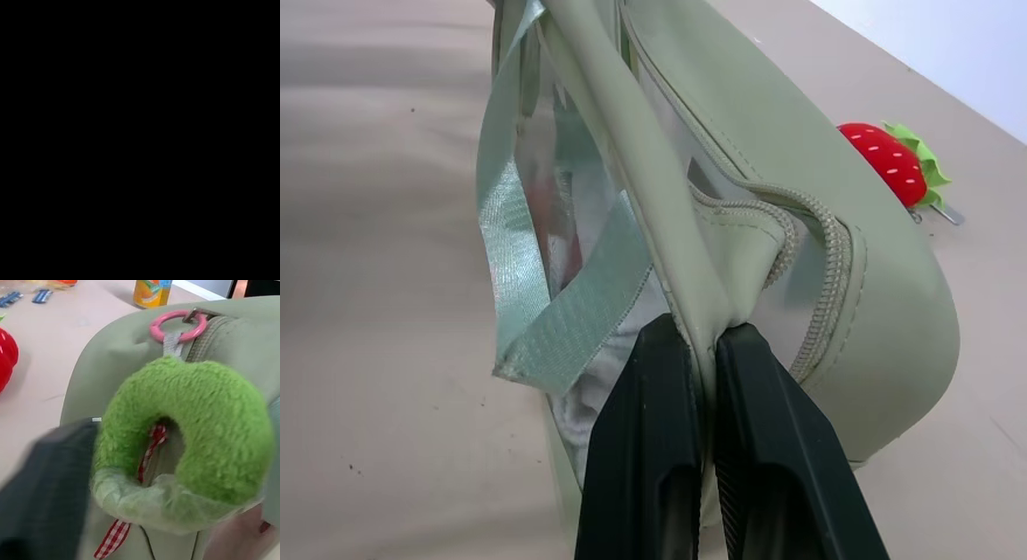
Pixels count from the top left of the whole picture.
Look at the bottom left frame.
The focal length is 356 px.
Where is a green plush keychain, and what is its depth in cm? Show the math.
Location: (200, 417)
Opposite edges: (166, 532), (203, 362)
Size in the image = sqrt((203 - 166)^2 + (532 - 362)^2) = 174 px
Physical size: about 4.9 cm
Depth = focal length * physical size / size in the image = 356 * 4.9 / 174 = 10.0 cm
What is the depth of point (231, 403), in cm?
9.2
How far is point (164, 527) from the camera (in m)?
0.100
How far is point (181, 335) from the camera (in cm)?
14.4
